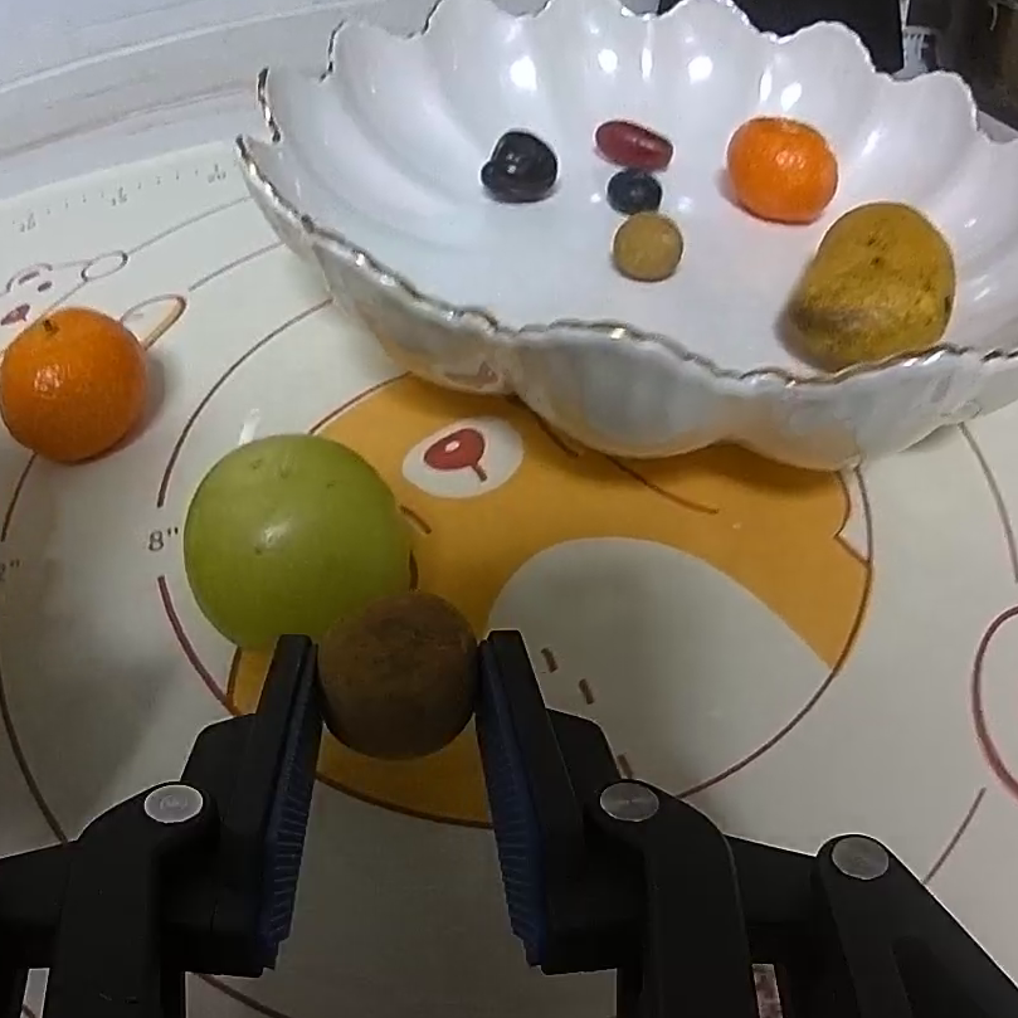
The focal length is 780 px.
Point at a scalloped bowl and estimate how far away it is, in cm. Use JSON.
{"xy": [637, 368], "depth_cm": 13.0}
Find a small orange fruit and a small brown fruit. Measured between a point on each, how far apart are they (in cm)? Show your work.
Small orange fruit: at (783, 166), depth ~ 25.0 cm
Small brown fruit: at (398, 675), depth ~ 10.8 cm
Gap across the image ~ 19.9 cm
Depth gap = 25.0 - 10.8 = 14.2 cm
Total distance = sqrt(gap across the image**2 + depth gap**2) = sqrt(19.9**2 + 14.2**2) = 24.4 cm
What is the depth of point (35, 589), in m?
0.189
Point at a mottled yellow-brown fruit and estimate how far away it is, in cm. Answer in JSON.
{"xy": [868, 286], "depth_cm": 18.6}
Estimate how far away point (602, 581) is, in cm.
17.7
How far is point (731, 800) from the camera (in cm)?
13.6
